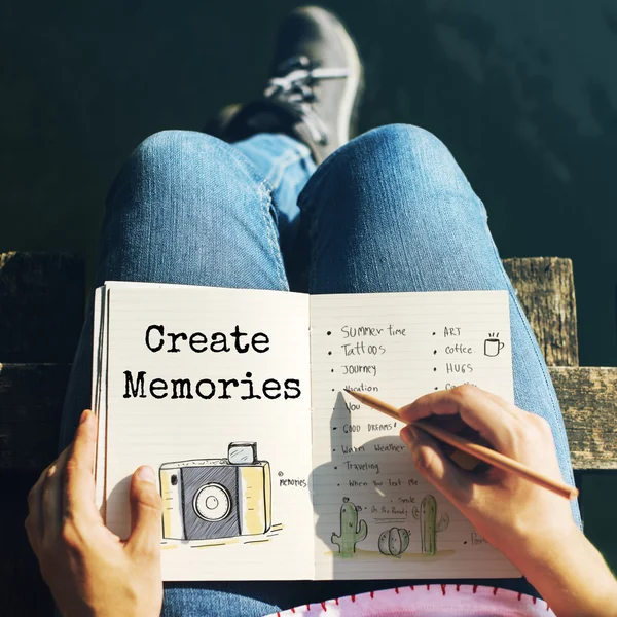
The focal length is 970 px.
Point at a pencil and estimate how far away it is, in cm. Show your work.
Location: (472, 447)
Opposite edges: (347, 390), (577, 495)
Apparent size = √((577 - 347)² + (495 - 390)²) = 253 px
True size ≈ 16.6 cm
Depth = focal length × true size / apparent size = 970 × 16.6 / 253 = 63.6 cm
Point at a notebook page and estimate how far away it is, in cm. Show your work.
Location: (215, 427)
Opposite edges: (186, 287), (246, 579)
Apparent size = √((246 - 186)² + (579 - 287)²) = 298 px
True size ≈ 21.2 cm
Depth = focal length × true size / apparent size = 970 × 21.2 / 298 = 69.0 cm
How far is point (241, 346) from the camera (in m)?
0.694
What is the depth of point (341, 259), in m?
0.751
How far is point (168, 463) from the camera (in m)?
0.685
